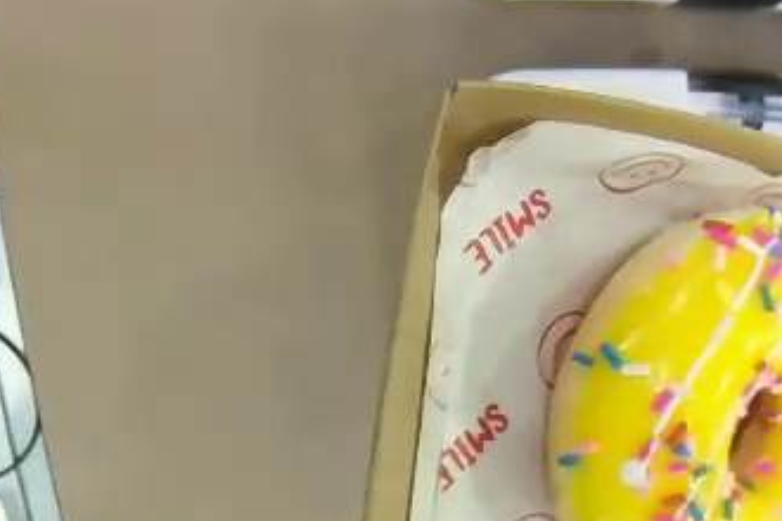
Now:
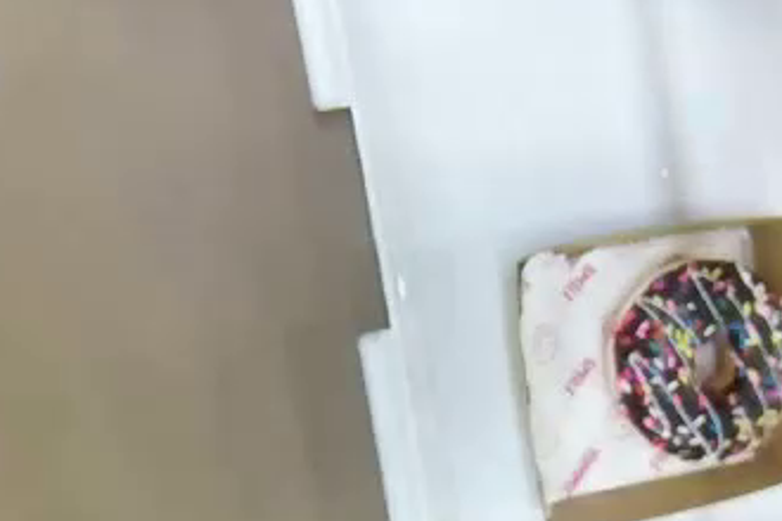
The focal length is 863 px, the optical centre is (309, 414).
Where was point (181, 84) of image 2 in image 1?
[345, 363]
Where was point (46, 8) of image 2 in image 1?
[235, 279]
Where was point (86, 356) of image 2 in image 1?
out of view
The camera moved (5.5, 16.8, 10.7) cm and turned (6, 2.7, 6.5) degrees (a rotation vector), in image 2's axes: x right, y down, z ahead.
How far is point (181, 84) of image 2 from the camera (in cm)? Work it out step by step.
In image 1: (345, 363)
Lens distortion: too large to triangulate
Depth ~ 36.4 cm
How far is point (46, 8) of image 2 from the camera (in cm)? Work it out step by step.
In image 1: (235, 279)
Lens distortion: too large to triangulate
Depth ~ 35.4 cm
